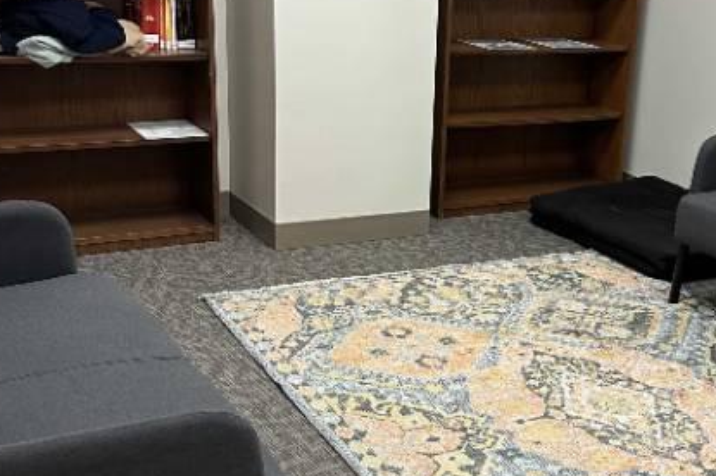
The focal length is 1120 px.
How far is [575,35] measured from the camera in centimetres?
509

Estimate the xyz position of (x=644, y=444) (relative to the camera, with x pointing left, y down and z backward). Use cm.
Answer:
(-72, 52, -275)

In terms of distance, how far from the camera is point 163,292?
3.77m

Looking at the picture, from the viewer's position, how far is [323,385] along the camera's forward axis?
3052mm

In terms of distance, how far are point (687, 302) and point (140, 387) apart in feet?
7.47

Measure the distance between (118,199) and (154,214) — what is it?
149 millimetres

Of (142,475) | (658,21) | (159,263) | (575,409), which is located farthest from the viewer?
(658,21)

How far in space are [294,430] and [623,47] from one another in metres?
2.79

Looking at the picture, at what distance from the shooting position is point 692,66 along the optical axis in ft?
15.3

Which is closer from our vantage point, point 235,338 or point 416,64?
point 235,338

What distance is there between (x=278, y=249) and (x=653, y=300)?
4.57 ft

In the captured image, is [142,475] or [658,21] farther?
[658,21]

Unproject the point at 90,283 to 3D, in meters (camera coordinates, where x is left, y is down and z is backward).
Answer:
(0.59, 0.10, -2.58)

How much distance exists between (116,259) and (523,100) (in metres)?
1.99

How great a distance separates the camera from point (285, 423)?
113 inches

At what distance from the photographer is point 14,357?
7.14 ft

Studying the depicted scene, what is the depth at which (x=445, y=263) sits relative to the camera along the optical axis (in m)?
4.10

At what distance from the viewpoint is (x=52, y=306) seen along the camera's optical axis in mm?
2439

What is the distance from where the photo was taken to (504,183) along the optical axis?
510 centimetres

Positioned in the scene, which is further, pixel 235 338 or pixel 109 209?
pixel 109 209

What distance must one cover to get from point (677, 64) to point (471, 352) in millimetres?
2104

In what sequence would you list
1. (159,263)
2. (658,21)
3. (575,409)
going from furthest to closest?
(658,21) > (159,263) > (575,409)

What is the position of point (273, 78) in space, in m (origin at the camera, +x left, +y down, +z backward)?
(0.30, -0.57, -4.07)
